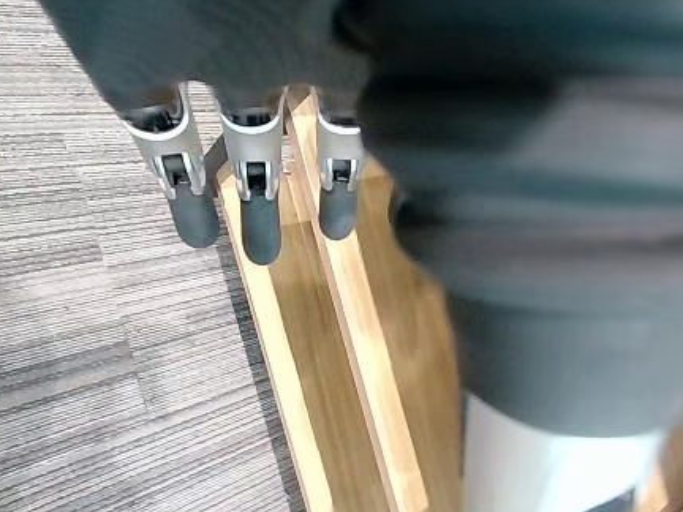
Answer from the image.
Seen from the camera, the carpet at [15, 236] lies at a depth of 19 inches.
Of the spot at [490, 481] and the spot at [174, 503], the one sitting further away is the spot at [174, 503].
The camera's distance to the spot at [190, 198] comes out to 6 inches.
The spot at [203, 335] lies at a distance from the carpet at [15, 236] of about 9 inches.
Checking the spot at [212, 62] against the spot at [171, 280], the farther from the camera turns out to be the spot at [171, 280].
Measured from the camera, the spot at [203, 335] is 23 inches away.
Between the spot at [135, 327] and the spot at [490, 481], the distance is 21 inches.
